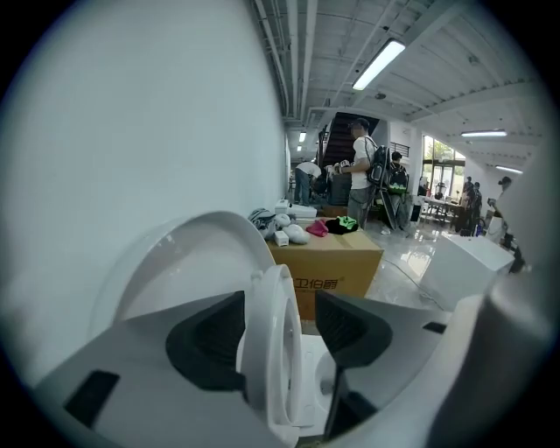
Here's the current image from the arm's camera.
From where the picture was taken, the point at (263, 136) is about 1.169 m away.
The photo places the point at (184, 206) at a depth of 0.322 m.
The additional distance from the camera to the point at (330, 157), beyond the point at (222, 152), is 4.115 m.
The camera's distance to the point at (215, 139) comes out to 0.432 m.
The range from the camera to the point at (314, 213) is 2.316 m.
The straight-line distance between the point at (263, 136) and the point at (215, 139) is 0.921 m.
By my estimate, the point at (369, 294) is 1.090 m from the camera.
